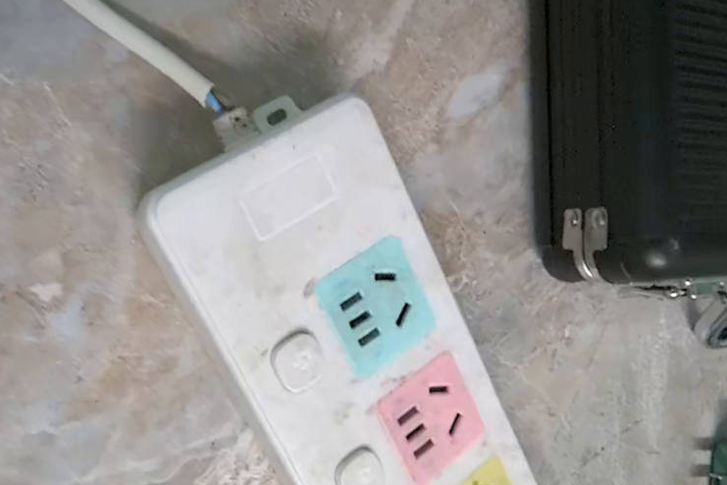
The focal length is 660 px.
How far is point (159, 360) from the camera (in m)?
0.215
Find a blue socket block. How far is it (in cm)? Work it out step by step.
Location: (374, 303)
Edge pixels: (352, 258), (401, 354)
Apparent size = √((401 - 352)² + (354 - 258)²) = 108 px
Actual size ≈ 3.4 cm
Depth = focal length · actual size / apparent size = 660 · 3.4 / 108 = 20.8 cm
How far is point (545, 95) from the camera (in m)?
0.283
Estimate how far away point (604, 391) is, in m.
0.307
